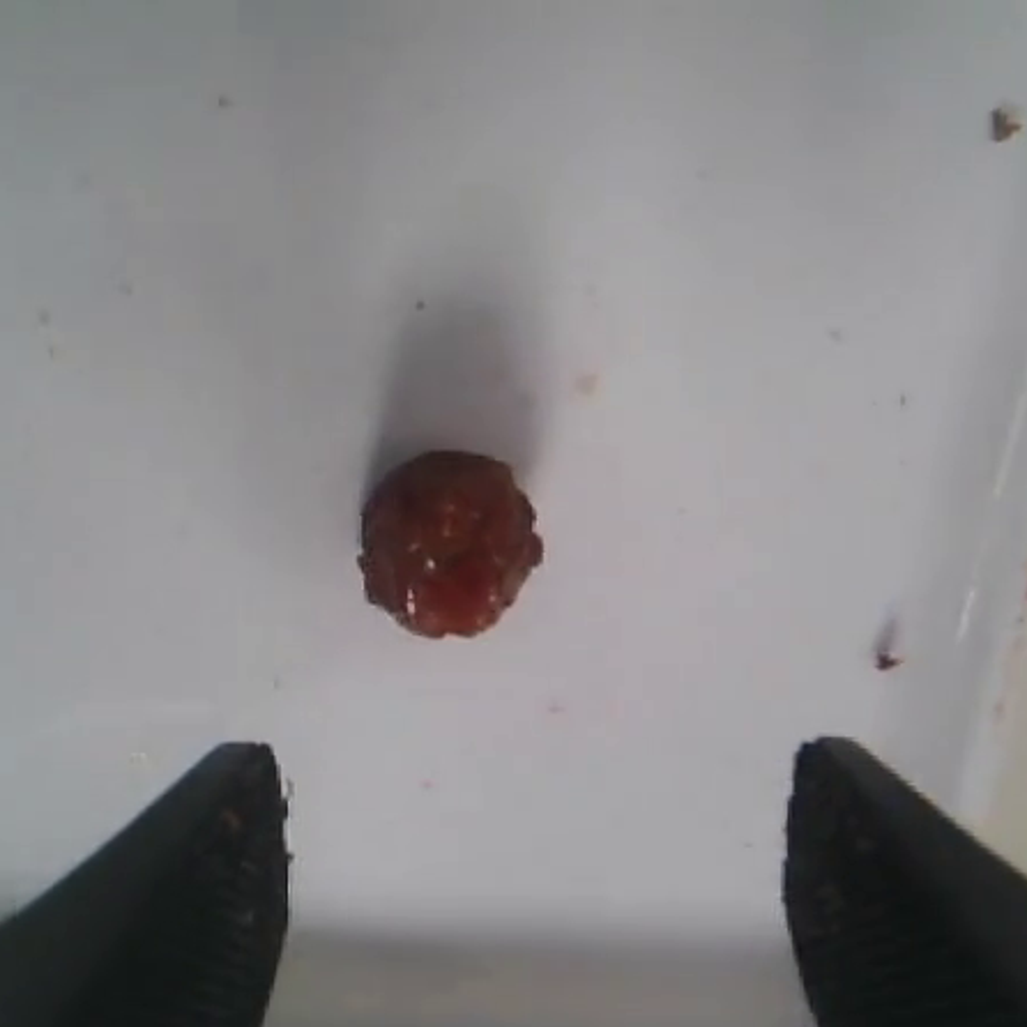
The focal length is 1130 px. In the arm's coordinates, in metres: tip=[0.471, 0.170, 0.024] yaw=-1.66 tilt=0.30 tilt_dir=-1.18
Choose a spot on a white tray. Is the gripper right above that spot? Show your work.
White tray: pixel (146, 263)
Where the gripper would land: (454, 681)
Offset right in the image ≈ -0.038 m
Offset up in the image ≈ 0.056 m
Image right, in the arm's axes = (cos(yaw), sin(yaw)) = (cos(-1.66), sin(-1.66)) = (-0.089, -0.996)
Image up, in the arm's axes = (-sin(yaw), cos(yaw)) = (0.996, -0.089)
Move = offset right · image right + offset up · image up = -0.038 · (-0.089, -0.996) + 0.056 · (0.996, -0.089) = (0.059, 0.033) m
Goal = tip + move = (0.471, 0.170) + (0.059, 0.033) = (0.530, 0.203) m
Distance to move = √(0.059² + 0.033²) = 0.068 m
Lined up (within 0.02 m)? 0.068 ≥ 0.02, so no
